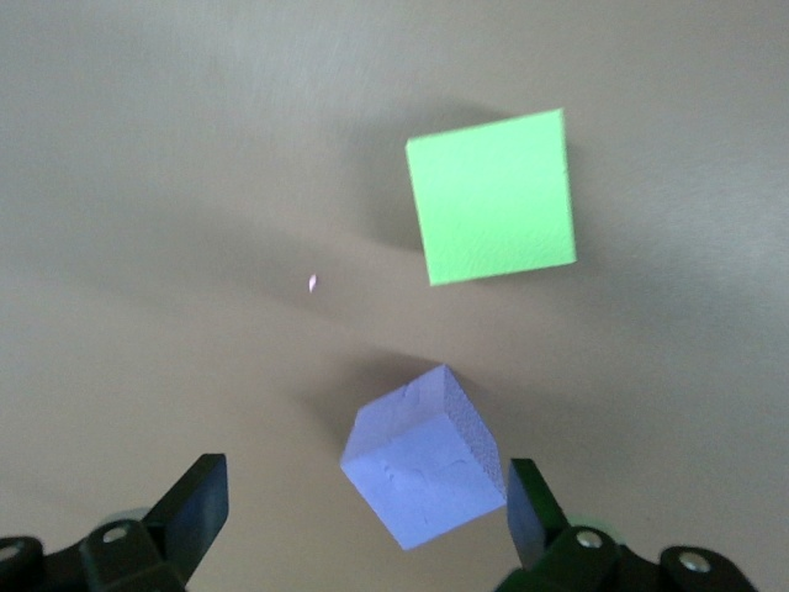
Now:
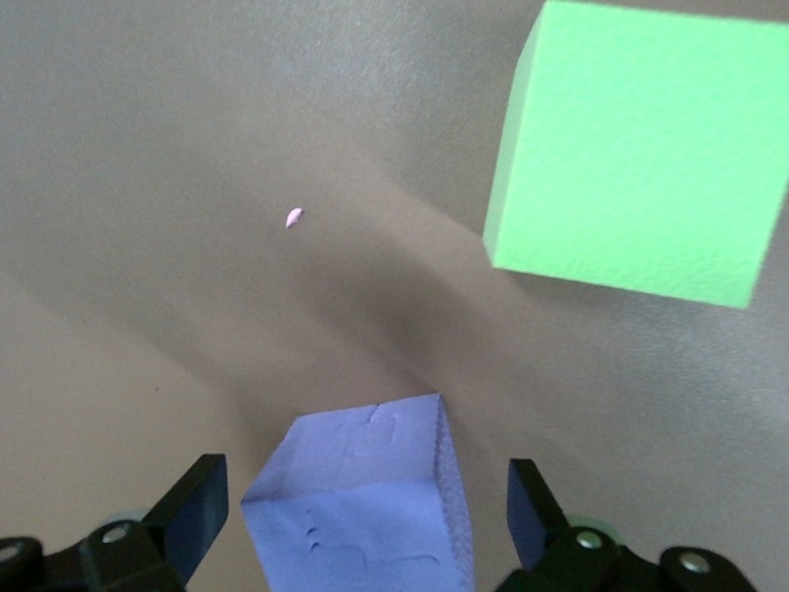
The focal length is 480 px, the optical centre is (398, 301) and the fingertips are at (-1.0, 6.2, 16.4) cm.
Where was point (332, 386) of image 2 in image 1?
[375, 382]
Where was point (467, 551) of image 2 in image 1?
[490, 452]
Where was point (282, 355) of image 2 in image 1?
[336, 372]
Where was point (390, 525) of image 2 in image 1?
[430, 450]
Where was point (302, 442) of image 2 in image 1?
[367, 422]
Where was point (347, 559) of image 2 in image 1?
[412, 478]
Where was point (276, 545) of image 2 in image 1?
[369, 484]
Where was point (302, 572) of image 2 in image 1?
[390, 495]
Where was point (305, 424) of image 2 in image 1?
[365, 411]
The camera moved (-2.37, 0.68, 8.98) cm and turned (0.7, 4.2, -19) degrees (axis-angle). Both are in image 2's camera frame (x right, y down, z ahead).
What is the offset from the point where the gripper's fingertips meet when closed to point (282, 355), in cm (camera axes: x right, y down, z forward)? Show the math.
Same point in image 1: (336, 372)
Lens distortion: small
With the camera's turn undone = (336, 372) rotated by (-0.7, -4.2, 19) degrees = (279, 349)
Parallax in y = 349 − 355 = -6 px, too small to triangulate
Depth ≈ 19.7 cm
Right of the camera = (x − centre x) × depth ÷ focal length = (282 − 398) × 19.7 ÷ 480 = -4.8 cm
Down from the camera = (y − centre y) × depth ÷ focal length = (355 − 301) × 19.7 ÷ 480 = 2.2 cm
Offset = (right, down, depth) − fingertips = (-4.8, 2.2, 19.7) − (-1.0, 6.2, 16.4) = (-3.8, -4.0, 3.3) cm
If I closed now, would that point be between the fingertips? no
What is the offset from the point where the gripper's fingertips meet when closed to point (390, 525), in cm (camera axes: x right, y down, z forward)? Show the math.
Same point in image 1: (430, 450)
Lens distortion: small
With the camera's turn undone = (430, 450) rotated by (-0.7, -4.2, 19) degrees = (344, 453)
Parallax in y = 453 − 525 = -72 px
Pixels from centre = 453 − 301 = 152 px
Depth = (focal length × move down − pixels from centre × move ahead) ÷ parallax = (480 × 0.68 − 152 × 8.98) ÷ (-72) = (326.4 − 1364.96) ÷ (-72) = -1038.56 ÷ (-72) = 14.4 cm
Right of the camera = (x − centre x) × depth ÷ focal length = (390 − 398) × 14.4 ÷ 480 = -0.2 cm
Down from the camera = (y − centre y) × depth ÷ focal length = (525 − 301) × 14.4 ÷ 480 = 6.7 cm
Offset = (right, down, depth) − fingertips = (-0.2, 6.7, 14.4) − (-1.0, 6.2, 16.4) = (0.8, 0.5, -2.0) cm
If I closed now, would that point be between the fingertips? yes
